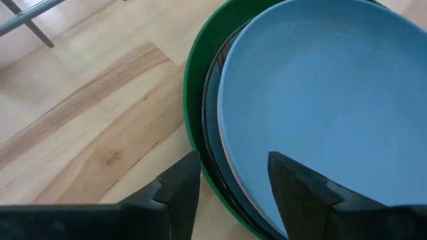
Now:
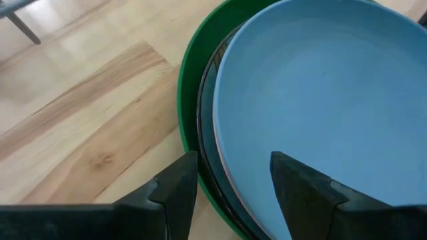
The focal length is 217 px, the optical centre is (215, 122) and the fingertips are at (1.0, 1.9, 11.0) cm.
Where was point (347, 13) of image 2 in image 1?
[345, 11]
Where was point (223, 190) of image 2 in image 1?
[227, 182]
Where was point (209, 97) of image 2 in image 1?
[214, 95]
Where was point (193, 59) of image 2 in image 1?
[197, 58]
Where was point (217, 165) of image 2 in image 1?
[222, 159]
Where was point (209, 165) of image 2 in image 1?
[214, 159]
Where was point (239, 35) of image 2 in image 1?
[241, 35]
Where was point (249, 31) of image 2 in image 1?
[252, 32]
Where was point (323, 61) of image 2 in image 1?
[322, 59]
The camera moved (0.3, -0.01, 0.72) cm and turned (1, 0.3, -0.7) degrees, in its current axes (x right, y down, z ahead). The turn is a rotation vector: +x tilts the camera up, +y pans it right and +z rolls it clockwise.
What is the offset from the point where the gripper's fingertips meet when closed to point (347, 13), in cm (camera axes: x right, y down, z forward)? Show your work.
Same point in image 1: (345, 11)
Lens distortion: small
Without the rotation = (345, 11) rotated by (-1, -0.3, 0.7) degrees = (344, 18)
Disparity in y = 18 - 13 = 5 px, too small to triangulate
Depth by eye ~ 17.3 cm
Right of the camera = (x - centre x) * depth / focal length = (347 - 215) * 17.3 / 217 = 10.5 cm
Down from the camera = (y - centre y) * depth / focal length = (13 - 122) * 17.3 / 217 = -8.7 cm
From the fingertips = (right, down, depth) - fingertips = (10.5, -8.7, 17.3) - (1.0, 1.9, 11.0) = (9.5, -10.6, 6.3) cm
Is that point where the fingertips would close? no
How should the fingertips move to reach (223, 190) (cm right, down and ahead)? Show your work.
Same point in image 1: (227, 182)
Lens distortion: small
Without the rotation = (227, 182) rotated by (-1, -0.3, 0.7) degrees = (225, 186)
Disparity in y = 186 - 190 = -4 px, too small to triangulate
Depth by eye ~ 13.1 cm
Right of the camera = (x - centre x) * depth / focal length = (223 - 215) * 13.1 / 217 = 0.5 cm
Down from the camera = (y - centre y) * depth / focal length = (190 - 122) * 13.1 / 217 = 4.1 cm
From the fingertips = (right, down, depth) - fingertips = (0.5, 4.1, 13.1) - (1.0, 1.9, 11.0) = (-0.5, 2.2, 2.1) cm
Is that point where the fingertips would close? no
